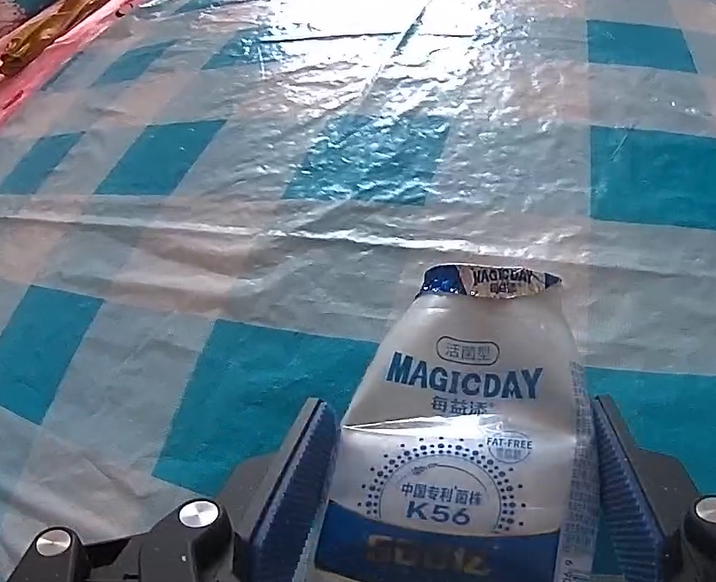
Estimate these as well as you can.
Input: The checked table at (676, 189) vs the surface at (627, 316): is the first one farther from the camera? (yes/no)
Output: Yes.
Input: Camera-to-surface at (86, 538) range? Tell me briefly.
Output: Approximately 5.2 inches.
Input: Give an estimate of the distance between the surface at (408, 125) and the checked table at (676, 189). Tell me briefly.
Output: About 4.3 inches.
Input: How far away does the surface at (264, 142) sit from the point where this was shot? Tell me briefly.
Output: 9.0 inches.
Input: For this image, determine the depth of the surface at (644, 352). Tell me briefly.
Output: Roughly 5.1 inches from the viewpoint.
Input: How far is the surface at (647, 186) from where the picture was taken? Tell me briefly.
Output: Close to 6.5 inches.
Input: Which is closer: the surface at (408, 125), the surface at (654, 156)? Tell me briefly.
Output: Should be the surface at (654, 156).
